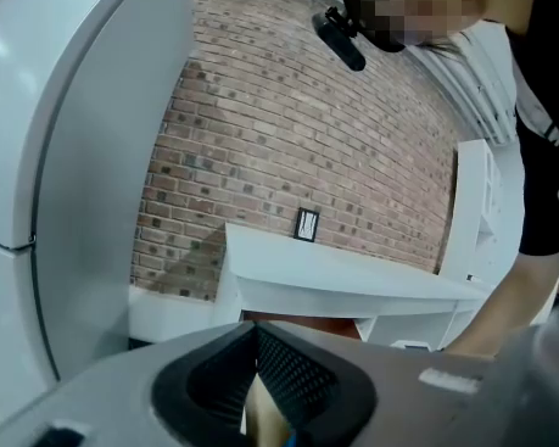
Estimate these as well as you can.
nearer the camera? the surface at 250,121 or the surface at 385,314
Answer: surface at 385,314
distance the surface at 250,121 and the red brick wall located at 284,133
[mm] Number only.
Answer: 170
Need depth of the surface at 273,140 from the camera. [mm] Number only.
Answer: 822
